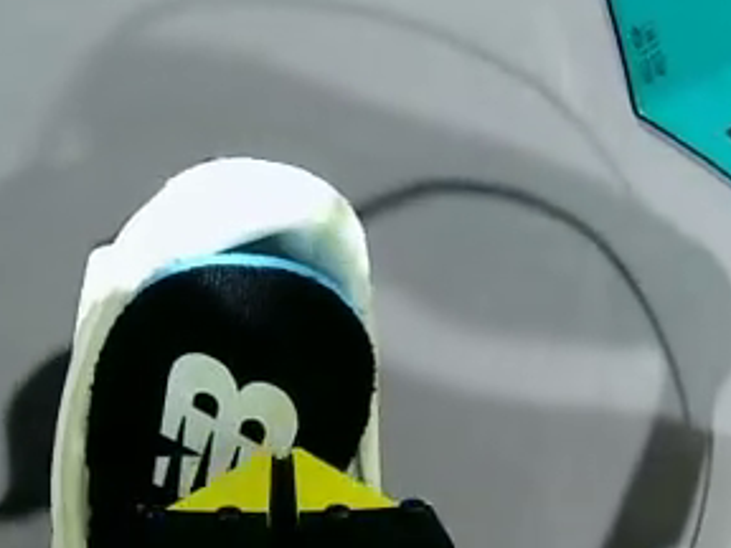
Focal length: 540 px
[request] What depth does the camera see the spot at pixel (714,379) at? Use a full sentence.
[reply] In camera coordinates, the spot at pixel (714,379) has a depth of 365 mm.
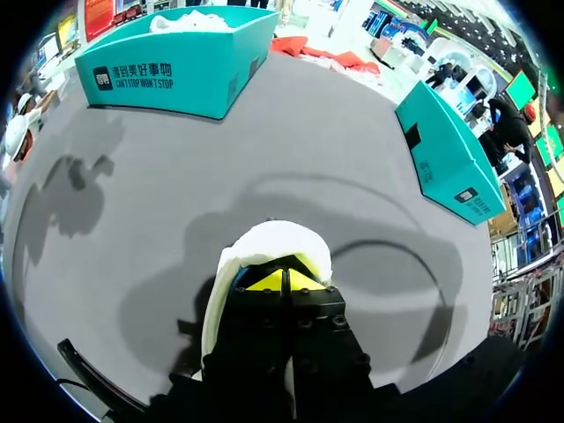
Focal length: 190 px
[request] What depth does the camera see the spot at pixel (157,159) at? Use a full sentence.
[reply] In camera coordinates, the spot at pixel (157,159) has a depth of 200 mm.
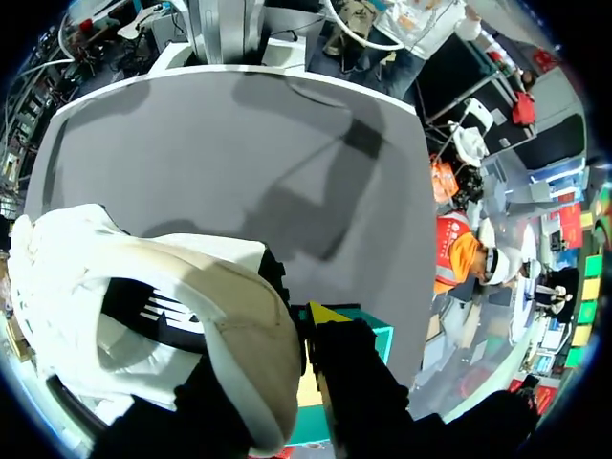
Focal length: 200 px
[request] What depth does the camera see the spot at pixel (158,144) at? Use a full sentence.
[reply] In camera coordinates, the spot at pixel (158,144) has a depth of 378 mm.
